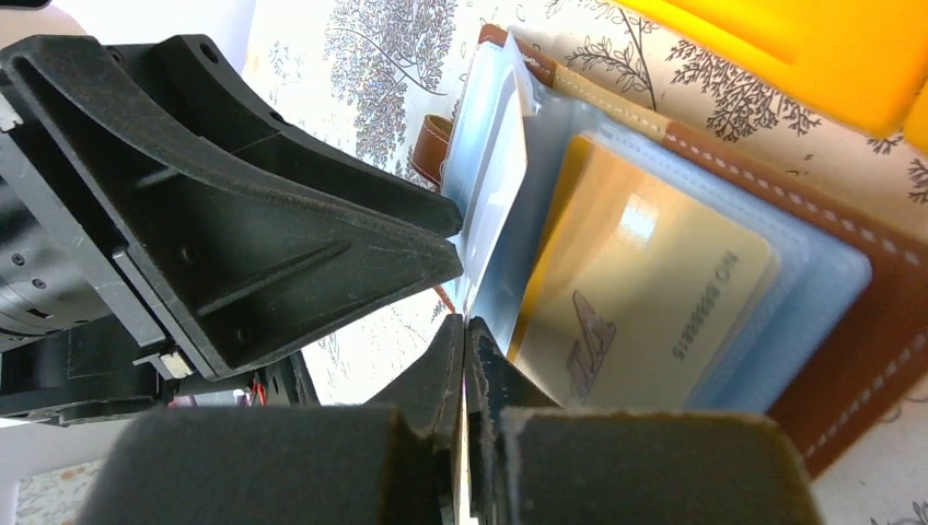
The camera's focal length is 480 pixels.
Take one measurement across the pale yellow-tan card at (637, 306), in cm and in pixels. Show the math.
Physical size ≈ 4.9 cm
Edge pixels: (539, 251), (715, 350)
Size in the image = √((715 - 539)² + (350 - 251)²) = 202 px
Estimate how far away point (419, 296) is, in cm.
21.8
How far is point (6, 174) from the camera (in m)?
0.123
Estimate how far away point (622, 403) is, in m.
0.110
